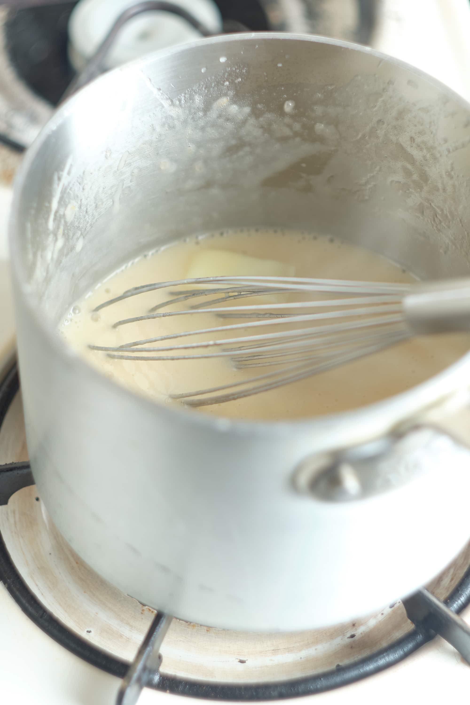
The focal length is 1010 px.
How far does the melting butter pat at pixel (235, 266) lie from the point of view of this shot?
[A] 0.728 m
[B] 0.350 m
B
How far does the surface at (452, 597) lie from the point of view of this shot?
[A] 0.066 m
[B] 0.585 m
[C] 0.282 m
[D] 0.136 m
C
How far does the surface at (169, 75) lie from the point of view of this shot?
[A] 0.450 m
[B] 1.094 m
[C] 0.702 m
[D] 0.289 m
D
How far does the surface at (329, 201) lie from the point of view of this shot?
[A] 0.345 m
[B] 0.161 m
A
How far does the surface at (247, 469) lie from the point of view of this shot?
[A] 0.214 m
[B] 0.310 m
A
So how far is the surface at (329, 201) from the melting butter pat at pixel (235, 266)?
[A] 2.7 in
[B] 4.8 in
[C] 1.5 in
C
